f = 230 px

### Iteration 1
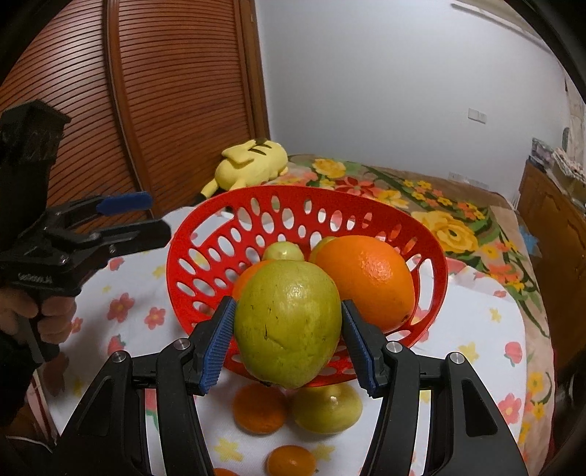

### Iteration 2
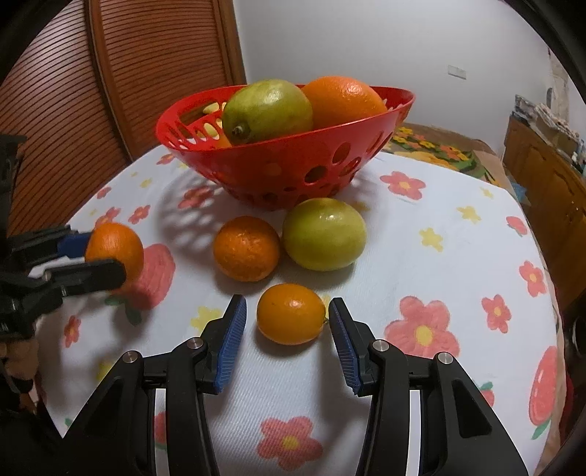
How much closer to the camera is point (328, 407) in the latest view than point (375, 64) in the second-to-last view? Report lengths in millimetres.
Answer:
1185 mm
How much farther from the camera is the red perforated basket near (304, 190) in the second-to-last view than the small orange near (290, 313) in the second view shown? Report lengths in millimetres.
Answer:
174 mm
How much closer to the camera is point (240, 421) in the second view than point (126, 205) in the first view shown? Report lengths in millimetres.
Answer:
80 mm
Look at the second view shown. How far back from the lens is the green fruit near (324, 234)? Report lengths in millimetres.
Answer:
130 mm
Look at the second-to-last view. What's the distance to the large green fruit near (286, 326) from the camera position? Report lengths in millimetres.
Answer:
90 mm
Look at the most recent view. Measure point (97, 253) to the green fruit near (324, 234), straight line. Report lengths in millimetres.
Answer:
136 mm
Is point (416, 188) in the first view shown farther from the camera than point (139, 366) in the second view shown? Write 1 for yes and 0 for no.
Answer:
1
